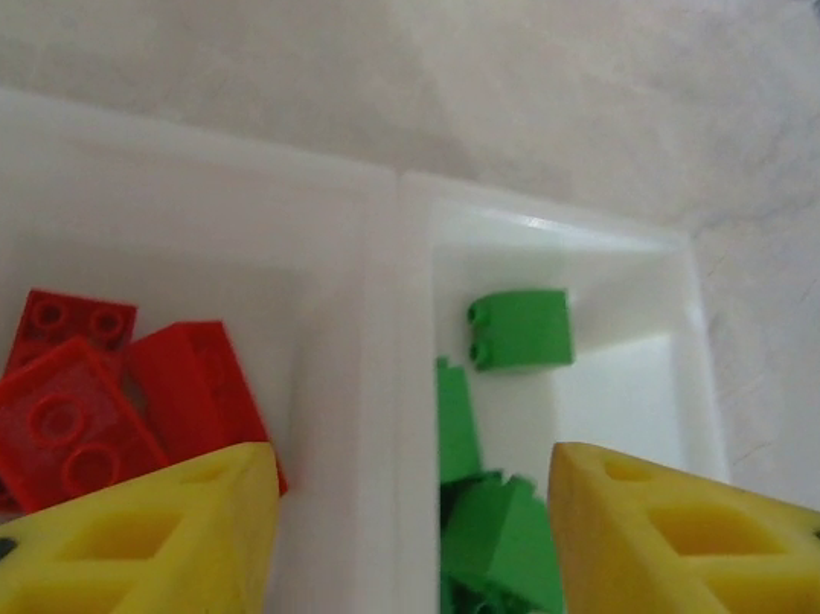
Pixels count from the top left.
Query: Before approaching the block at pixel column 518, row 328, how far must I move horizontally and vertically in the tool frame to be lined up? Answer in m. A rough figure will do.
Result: The sideways and vertical offset from the gripper's axis to the block at pixel column 518, row 328 is 0.04 meters to the right and 0.06 meters down.
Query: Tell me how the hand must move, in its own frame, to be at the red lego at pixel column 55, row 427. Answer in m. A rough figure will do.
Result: Go 0.09 meters to the left, 0.04 meters down and 0.05 meters forward.
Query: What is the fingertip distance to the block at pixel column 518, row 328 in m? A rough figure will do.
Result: About 0.16 meters from the block at pixel column 518, row 328.
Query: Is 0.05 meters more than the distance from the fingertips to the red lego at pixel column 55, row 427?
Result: nope
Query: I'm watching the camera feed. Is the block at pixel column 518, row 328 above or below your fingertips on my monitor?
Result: In the photo, the block at pixel column 518, row 328 is above the fingertips.
